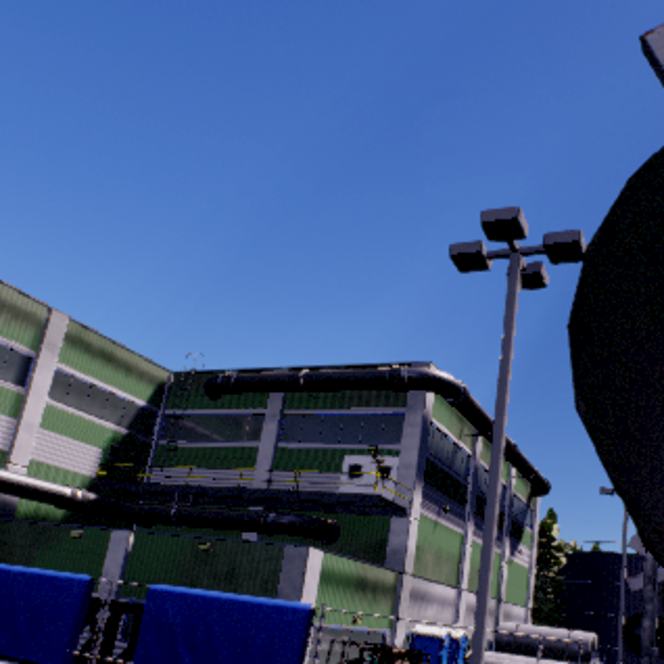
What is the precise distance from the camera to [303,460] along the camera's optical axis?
33.1 m

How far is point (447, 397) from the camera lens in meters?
30.8

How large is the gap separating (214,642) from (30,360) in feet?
77.4

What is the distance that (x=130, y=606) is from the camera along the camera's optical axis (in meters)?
23.0

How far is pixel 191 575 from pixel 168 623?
433 inches

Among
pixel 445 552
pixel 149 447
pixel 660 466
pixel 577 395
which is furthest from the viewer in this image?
pixel 149 447

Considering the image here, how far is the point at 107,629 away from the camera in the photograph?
75.9ft

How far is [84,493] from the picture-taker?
32403 mm

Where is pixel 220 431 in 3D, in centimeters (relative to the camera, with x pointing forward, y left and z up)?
(3672, 587, -563)

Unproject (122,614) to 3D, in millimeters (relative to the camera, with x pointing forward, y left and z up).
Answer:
(23155, 7305, -10055)

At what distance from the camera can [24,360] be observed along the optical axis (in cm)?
3254

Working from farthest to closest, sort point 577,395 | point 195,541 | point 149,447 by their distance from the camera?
1. point 149,447
2. point 195,541
3. point 577,395

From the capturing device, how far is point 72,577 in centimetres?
1511

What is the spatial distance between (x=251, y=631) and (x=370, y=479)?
18.8m

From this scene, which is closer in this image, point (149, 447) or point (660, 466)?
point (660, 466)

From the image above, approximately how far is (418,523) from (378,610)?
5171mm

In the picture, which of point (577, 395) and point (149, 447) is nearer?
point (577, 395)

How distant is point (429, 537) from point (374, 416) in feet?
21.3

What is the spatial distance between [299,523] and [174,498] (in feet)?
31.1

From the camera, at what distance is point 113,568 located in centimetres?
2537

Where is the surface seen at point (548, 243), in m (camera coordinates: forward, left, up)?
(11.83, -3.86, 1.49)

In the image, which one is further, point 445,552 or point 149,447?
point 149,447

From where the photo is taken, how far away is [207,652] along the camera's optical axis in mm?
12587
